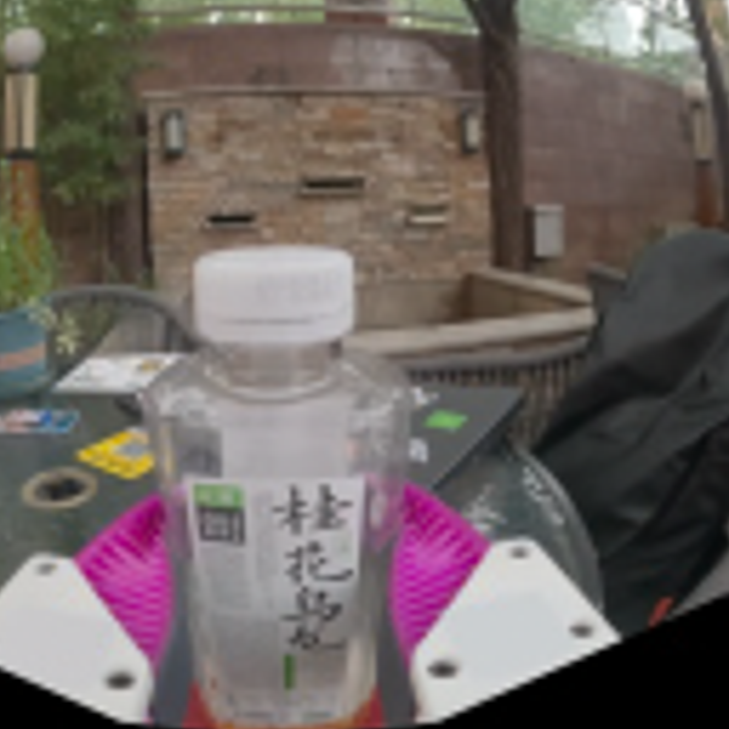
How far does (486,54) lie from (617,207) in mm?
1930

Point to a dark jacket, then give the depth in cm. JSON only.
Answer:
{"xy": [669, 424], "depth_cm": 41.2}

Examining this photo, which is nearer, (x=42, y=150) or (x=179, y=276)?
(x=42, y=150)

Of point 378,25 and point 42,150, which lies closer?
point 42,150

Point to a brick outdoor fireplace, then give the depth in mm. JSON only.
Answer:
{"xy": [316, 156], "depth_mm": 3232}

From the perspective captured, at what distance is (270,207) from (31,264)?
287.0cm

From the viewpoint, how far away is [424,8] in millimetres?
3262

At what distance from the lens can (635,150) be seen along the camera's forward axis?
4.021 metres

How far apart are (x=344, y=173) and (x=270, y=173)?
0.529m

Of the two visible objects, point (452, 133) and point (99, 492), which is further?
point (452, 133)

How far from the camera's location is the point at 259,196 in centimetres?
319.1

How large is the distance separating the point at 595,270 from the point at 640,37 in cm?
428.5

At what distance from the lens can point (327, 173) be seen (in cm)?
328.8

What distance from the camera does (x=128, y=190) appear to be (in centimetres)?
269.4

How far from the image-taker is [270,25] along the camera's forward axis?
9.774 ft

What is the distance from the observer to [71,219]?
9.252ft

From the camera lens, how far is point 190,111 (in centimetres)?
288.9

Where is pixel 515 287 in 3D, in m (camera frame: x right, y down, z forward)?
(1.009, -0.475, 3.163)

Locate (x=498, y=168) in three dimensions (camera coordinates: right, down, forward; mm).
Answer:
(1106, -1496, 3626)

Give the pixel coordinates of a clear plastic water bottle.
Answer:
[281, 481]
